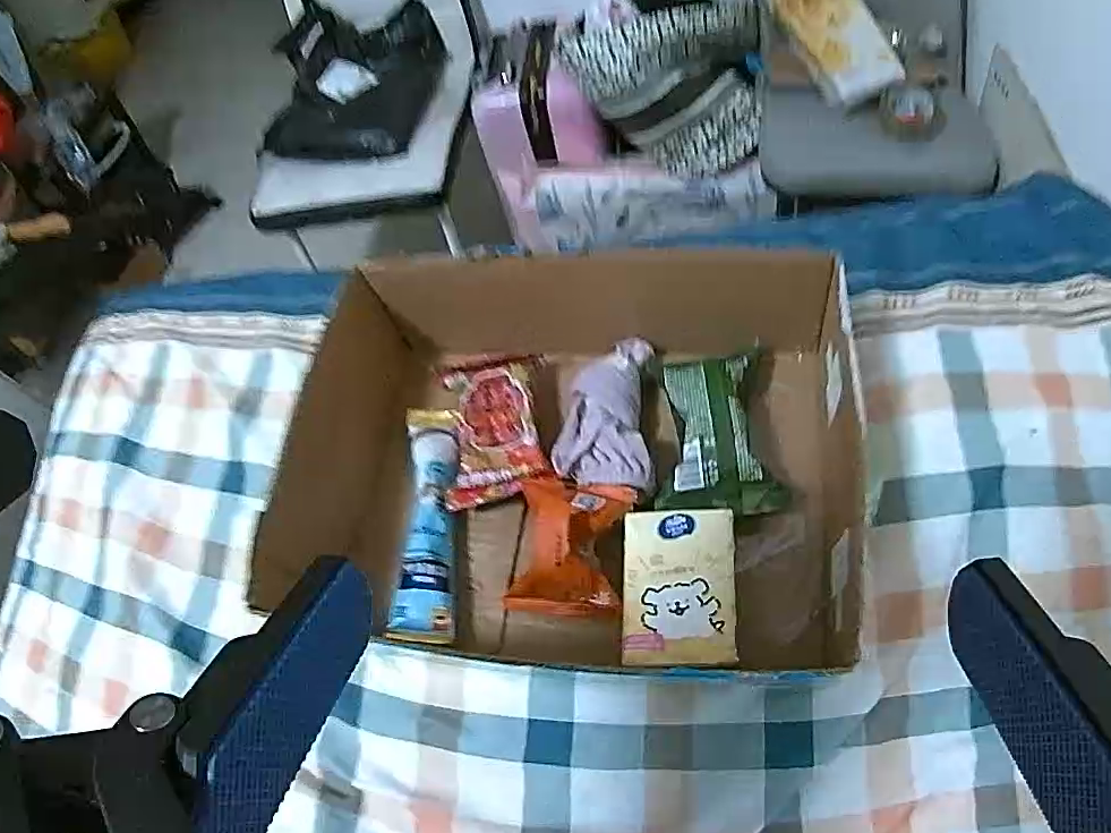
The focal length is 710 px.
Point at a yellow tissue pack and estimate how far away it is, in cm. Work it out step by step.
Location: (681, 585)
Edges: (622, 588), (735, 588)
Size in the image = 735 - 622 = 113 px
Real size ≈ 6.2 cm
Depth = focal length · real size / size in the image = 710 · 6.2 / 113 = 39.0 cm
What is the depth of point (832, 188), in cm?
102.9
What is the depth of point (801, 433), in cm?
45.6
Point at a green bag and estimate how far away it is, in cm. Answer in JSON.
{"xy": [715, 432], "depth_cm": 41.0}
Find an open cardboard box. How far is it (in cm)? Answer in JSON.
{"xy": [324, 455], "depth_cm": 40.9}
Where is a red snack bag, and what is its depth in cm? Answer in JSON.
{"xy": [494, 438], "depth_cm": 45.1}
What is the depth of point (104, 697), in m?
0.376
